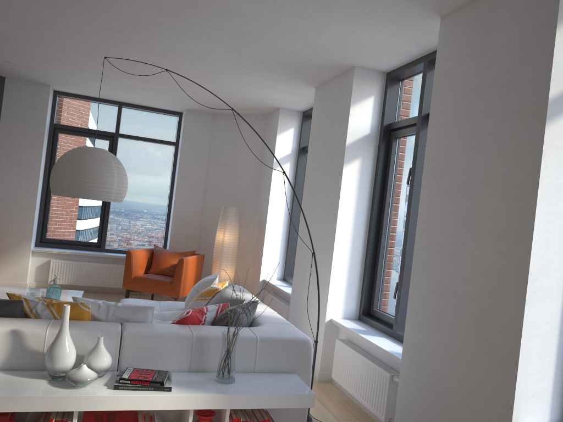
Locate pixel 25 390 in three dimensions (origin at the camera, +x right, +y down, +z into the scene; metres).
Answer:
(-1.28, 0.90, 2.43)

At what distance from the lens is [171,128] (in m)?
8.12

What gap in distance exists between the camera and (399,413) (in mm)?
3294

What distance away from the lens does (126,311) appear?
3.16 m

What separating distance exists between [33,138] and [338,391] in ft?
18.3

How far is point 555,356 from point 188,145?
6.25 metres

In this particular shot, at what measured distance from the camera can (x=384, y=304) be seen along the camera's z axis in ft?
14.8

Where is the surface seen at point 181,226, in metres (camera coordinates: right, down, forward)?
(-1.59, 0.25, 7.75)

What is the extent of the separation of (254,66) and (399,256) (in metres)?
2.40

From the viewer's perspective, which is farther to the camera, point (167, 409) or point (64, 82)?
point (64, 82)

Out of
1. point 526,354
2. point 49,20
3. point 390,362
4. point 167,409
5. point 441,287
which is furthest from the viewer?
point 49,20

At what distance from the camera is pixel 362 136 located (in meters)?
4.65

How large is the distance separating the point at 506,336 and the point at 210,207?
5.79m

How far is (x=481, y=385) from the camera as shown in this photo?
2.62m

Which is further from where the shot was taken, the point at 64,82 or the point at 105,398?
the point at 64,82

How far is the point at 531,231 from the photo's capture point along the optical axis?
7.95ft

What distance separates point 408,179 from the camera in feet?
13.7

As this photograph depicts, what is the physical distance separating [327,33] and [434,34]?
82cm

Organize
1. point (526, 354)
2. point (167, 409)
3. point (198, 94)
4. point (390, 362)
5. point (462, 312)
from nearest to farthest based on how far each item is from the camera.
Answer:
1. point (526, 354)
2. point (167, 409)
3. point (462, 312)
4. point (390, 362)
5. point (198, 94)

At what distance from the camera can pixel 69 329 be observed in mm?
2651

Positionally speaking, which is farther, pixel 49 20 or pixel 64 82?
pixel 64 82

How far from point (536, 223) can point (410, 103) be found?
7.63 feet

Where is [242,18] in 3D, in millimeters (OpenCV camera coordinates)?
(-306, -1497, 3798)
